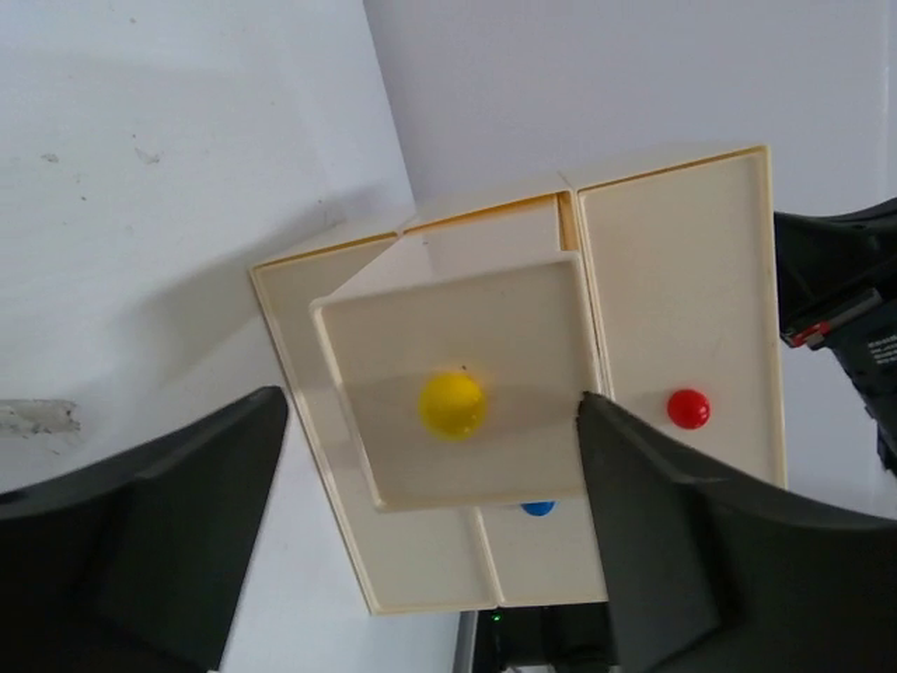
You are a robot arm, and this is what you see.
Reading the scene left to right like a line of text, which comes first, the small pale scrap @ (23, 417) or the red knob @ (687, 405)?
the small pale scrap
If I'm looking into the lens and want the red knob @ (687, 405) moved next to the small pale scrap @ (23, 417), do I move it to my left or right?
right
